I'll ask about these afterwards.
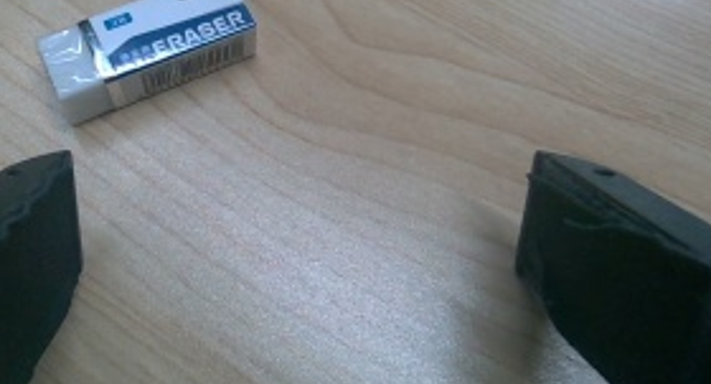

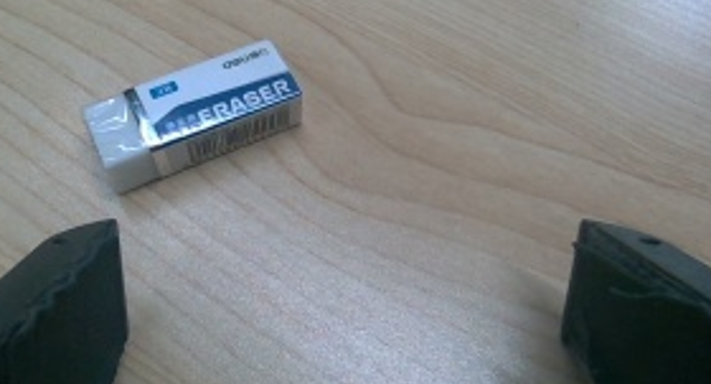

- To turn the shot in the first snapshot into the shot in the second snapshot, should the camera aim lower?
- no
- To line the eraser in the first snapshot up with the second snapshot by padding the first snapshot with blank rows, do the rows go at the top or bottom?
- top
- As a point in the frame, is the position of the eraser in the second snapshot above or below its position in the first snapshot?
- below
